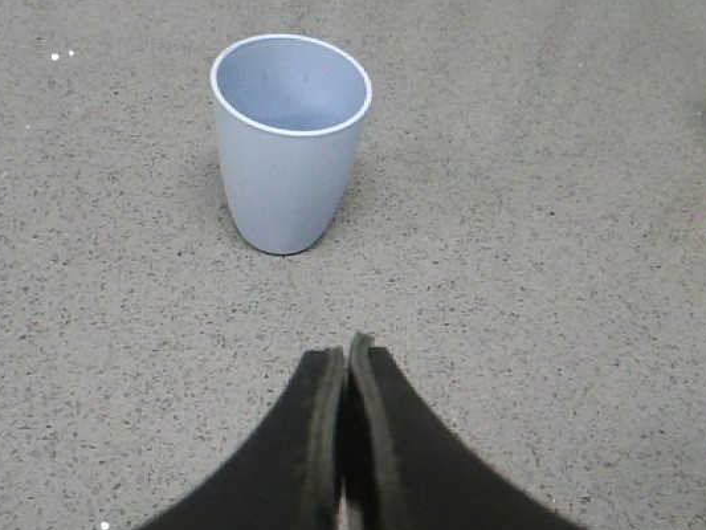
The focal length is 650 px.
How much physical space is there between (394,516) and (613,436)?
30.5 cm

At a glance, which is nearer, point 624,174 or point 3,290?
point 3,290

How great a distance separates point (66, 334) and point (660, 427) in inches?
12.15

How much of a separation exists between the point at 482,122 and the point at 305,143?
22.9 centimetres

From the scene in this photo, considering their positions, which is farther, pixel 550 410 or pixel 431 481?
pixel 550 410

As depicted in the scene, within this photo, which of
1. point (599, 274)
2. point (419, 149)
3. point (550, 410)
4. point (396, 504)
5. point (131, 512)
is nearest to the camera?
point (396, 504)

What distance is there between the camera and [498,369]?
0.35 m

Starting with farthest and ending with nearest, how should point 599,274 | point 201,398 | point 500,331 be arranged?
point 599,274 > point 500,331 > point 201,398

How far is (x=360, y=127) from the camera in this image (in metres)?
0.31

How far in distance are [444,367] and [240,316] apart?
0.11m

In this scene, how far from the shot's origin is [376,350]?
12.0cm

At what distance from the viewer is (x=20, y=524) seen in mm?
273

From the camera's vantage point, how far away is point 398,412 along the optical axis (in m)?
0.09

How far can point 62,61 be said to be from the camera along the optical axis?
45.5cm

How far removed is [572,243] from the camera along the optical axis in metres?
0.42

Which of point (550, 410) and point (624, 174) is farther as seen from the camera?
point (624, 174)

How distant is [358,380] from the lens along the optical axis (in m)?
0.11

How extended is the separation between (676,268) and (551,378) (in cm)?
13.1

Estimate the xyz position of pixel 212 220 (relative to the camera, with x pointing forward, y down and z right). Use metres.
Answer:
(0.387, -0.027, -0.084)

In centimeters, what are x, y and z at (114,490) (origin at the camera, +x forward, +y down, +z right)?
(28.6, 9.8, -10.3)

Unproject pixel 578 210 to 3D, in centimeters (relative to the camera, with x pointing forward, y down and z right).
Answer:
(43.8, -3.7, 15.1)

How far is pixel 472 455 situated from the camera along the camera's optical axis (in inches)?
3.24

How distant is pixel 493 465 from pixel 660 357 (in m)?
0.13
